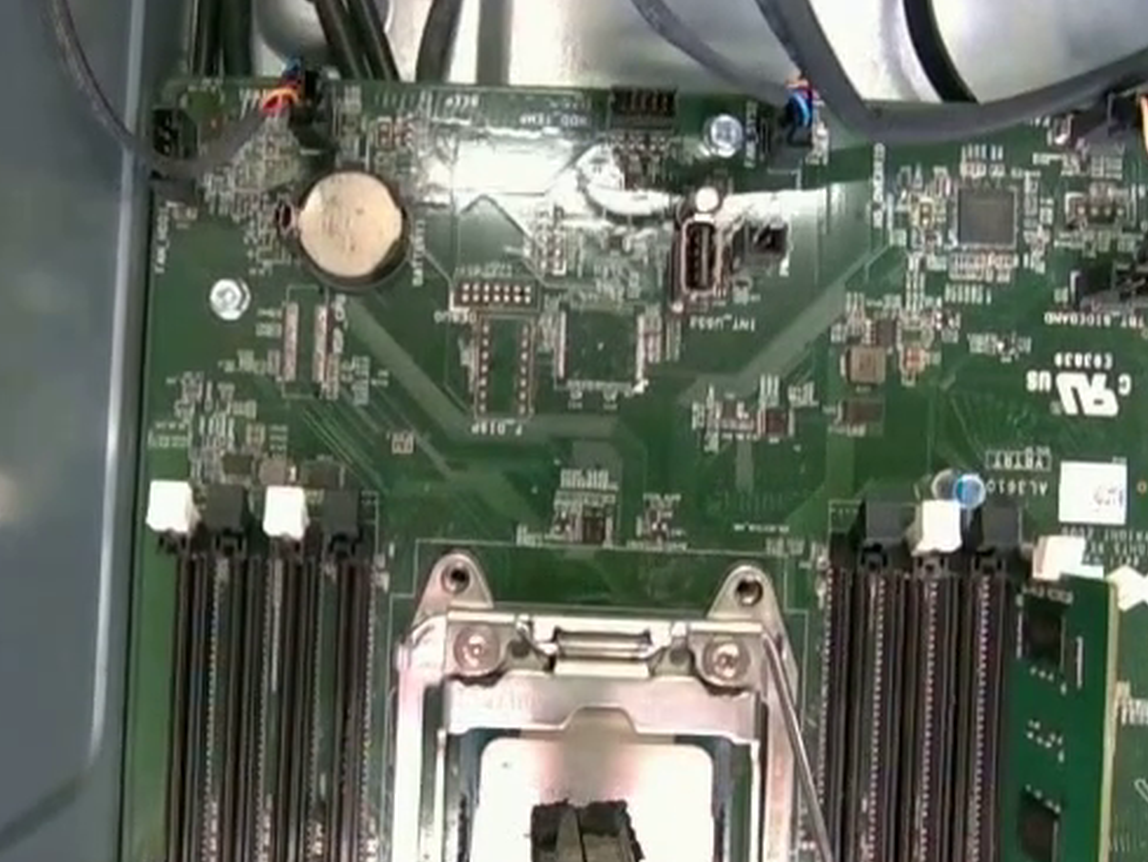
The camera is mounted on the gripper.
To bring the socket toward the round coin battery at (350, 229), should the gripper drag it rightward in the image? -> No
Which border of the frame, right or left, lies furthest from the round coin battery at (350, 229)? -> Right
